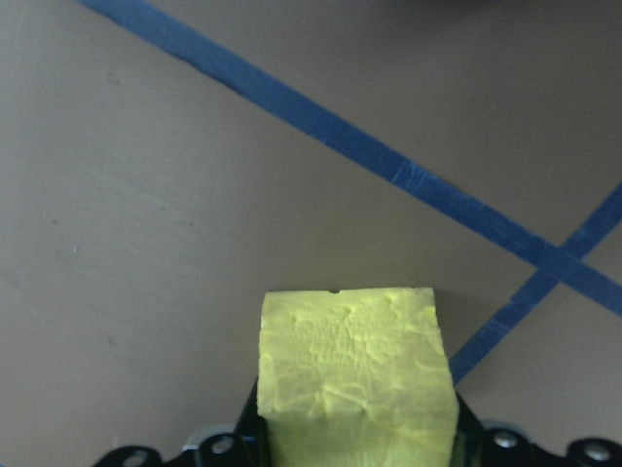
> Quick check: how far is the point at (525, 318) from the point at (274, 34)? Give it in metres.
0.131m
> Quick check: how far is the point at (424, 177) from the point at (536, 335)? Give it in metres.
0.078m
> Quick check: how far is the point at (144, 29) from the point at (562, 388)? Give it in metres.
0.198m
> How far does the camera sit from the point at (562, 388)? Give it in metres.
0.178m
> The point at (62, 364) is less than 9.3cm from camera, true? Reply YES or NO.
NO
